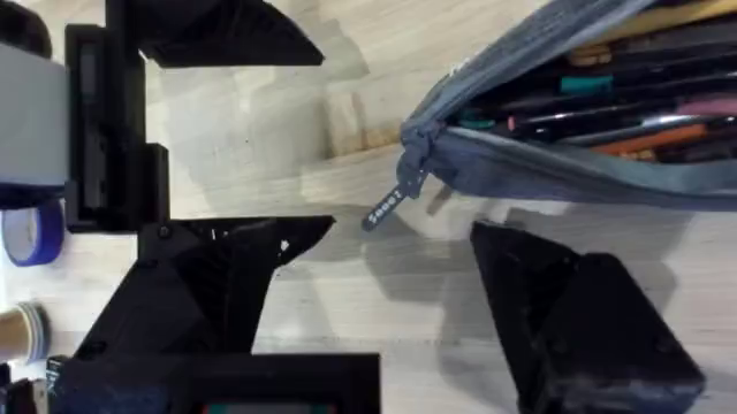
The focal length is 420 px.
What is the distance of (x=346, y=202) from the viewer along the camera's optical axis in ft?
1.038

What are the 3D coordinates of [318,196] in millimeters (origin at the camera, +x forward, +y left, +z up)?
(329, 43, 4)

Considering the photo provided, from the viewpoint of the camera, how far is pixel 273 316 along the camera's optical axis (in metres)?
0.353

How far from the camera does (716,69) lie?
0.184m

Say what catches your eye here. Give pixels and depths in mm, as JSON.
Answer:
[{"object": "bag", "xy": [576, 173], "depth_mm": 171}]

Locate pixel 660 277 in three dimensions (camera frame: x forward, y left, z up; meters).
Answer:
(0.224, -0.153, -0.041)

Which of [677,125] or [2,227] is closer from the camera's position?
[677,125]

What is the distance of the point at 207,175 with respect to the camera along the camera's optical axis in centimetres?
38.7

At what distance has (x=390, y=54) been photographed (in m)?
0.297

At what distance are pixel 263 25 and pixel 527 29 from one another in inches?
5.69

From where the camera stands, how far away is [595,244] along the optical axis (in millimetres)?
238

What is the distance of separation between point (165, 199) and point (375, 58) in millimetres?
170

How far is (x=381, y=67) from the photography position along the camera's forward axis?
0.300 meters

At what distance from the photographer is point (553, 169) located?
179 mm

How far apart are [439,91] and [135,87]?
156 mm

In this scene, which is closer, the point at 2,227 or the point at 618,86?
the point at 618,86

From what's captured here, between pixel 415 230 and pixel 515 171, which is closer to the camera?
pixel 515 171

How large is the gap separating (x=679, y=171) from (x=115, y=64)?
0.810 ft
